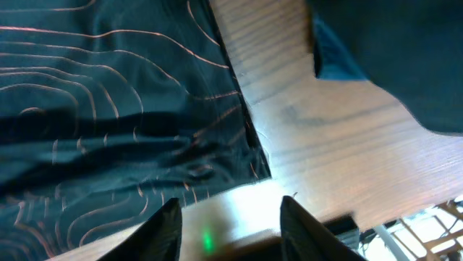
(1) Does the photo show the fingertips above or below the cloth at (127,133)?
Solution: Below.
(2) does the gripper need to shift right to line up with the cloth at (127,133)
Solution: No.
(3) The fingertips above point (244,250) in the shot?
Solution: Yes.
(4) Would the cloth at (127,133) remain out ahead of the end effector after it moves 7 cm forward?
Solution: Yes.
